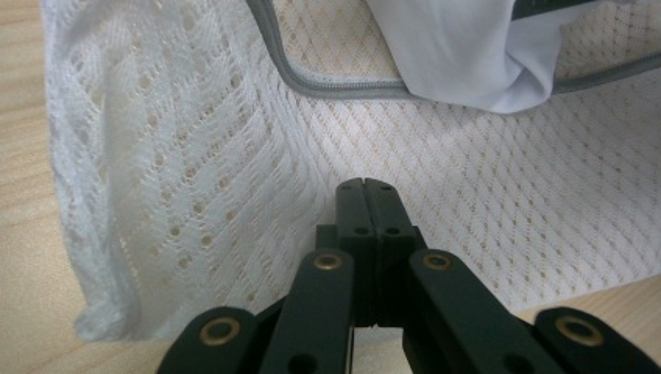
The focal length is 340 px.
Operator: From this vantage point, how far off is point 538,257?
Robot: 136 mm
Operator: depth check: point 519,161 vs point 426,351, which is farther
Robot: Point 519,161
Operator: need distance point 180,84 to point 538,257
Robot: 149 mm
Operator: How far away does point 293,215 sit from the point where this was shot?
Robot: 102 mm
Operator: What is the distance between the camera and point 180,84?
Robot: 108 mm
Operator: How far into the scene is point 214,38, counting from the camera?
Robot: 110 mm
